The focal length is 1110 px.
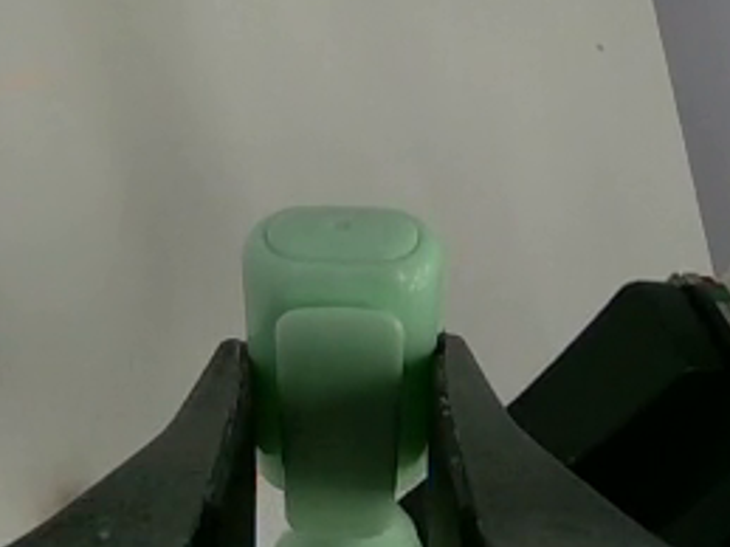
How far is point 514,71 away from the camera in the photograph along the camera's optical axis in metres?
0.603

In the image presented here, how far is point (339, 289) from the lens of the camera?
0.420 feet

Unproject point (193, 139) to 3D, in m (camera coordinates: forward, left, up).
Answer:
(0.428, 0.067, 0.052)

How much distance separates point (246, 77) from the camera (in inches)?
17.85

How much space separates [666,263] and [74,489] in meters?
0.450

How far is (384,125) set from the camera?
0.514 meters

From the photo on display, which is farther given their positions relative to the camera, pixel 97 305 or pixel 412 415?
pixel 97 305

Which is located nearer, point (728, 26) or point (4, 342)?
point (4, 342)

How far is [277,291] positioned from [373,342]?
13mm

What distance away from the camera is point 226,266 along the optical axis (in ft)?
1.423

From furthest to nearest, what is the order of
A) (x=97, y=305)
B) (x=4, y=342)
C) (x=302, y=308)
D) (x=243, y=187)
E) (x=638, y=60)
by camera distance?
(x=638, y=60) > (x=243, y=187) > (x=97, y=305) > (x=4, y=342) > (x=302, y=308)

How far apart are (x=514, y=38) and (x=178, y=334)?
0.956 feet

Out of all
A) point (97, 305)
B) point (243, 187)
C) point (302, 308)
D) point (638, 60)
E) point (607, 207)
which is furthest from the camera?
point (638, 60)

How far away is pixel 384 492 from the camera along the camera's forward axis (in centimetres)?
14.2

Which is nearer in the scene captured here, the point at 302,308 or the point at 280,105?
the point at 302,308

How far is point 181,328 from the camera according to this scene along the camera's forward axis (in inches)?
16.27

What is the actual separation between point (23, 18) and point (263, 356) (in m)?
0.284

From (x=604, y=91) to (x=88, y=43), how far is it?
374 millimetres

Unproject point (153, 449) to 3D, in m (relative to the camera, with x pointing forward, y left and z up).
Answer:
(0.108, 0.021, -0.017)

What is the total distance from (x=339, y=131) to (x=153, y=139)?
10.4 centimetres

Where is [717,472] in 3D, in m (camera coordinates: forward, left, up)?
(0.182, -0.057, -0.032)

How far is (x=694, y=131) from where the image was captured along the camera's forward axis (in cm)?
80.5

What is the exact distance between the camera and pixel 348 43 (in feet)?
1.647
